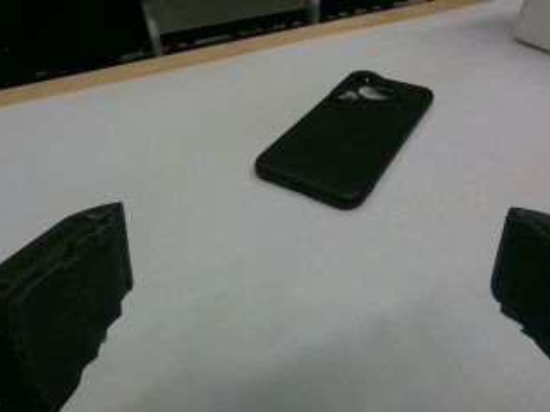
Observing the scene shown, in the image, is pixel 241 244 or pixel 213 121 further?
pixel 213 121

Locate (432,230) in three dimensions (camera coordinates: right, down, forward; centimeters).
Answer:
(8.9, 1.4, 21.0)

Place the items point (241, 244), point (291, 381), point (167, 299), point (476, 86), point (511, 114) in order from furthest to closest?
point (476, 86)
point (511, 114)
point (241, 244)
point (167, 299)
point (291, 381)

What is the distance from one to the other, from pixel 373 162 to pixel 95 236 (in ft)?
0.652

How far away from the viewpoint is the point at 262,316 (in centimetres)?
17.6

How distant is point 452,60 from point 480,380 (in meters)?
0.328

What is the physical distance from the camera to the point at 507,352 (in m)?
0.158

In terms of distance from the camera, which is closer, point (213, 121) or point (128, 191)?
point (128, 191)

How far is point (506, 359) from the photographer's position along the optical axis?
0.512 ft

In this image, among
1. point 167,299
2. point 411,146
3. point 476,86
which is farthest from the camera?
point 476,86

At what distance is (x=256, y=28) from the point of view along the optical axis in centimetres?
204.4

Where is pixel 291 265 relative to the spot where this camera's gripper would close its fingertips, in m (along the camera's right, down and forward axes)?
(-0.002, 0.024, 0.084)

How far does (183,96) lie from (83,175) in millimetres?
124

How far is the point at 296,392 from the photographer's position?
0.493 ft

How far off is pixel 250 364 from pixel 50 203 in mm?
173

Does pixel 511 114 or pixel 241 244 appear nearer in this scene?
pixel 241 244

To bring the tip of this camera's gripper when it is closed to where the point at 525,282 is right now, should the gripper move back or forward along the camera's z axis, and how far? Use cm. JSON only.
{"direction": "back", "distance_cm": 3.2}

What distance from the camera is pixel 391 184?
0.791ft

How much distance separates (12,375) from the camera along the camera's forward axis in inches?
2.35

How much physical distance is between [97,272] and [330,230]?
0.501 feet

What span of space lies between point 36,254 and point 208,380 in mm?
109

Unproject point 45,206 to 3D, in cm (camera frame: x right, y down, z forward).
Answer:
(-14.8, 0.1, 24.0)

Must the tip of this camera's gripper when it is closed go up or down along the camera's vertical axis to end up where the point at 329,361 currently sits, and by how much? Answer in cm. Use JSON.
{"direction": "down", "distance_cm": 5.9}

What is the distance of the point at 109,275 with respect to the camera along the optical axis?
0.082 m

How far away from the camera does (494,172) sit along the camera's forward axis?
0.805ft

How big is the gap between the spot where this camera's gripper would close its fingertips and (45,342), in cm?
7.2

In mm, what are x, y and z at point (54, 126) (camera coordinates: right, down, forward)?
(-187, -68, 315)
